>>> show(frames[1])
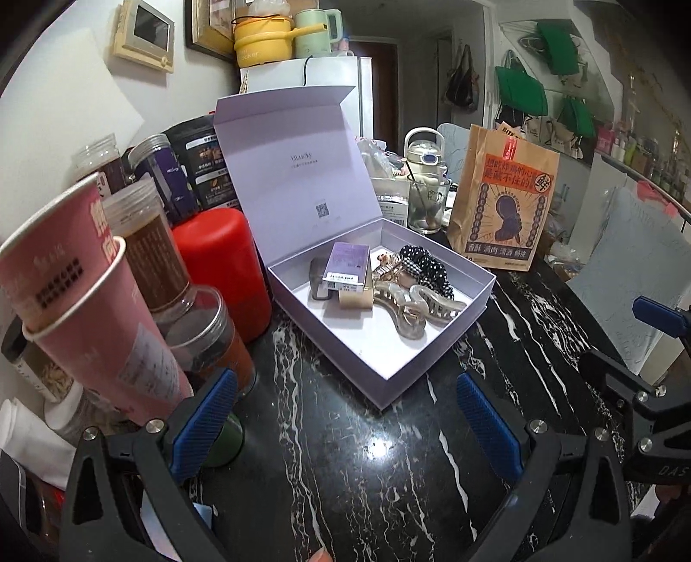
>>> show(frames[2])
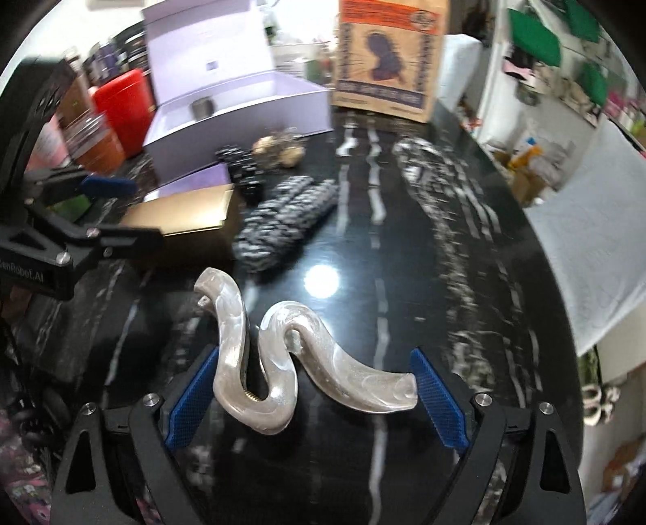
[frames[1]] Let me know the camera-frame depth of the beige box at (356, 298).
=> Somewhere near 0.343m.
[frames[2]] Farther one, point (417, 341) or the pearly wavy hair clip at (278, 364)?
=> Probably point (417, 341).
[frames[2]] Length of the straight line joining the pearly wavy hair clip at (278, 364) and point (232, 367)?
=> Best guess: 0.020m.
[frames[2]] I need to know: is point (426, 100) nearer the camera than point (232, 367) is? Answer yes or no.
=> No.
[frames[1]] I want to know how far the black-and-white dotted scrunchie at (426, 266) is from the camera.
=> 0.348m, roughly.
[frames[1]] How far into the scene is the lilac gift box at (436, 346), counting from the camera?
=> That's 0.264m.
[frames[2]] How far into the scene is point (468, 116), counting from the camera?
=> 1.528m from the camera.
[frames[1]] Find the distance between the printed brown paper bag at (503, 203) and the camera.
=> Close to 0.347m.
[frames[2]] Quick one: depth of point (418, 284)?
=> About 0.160m.
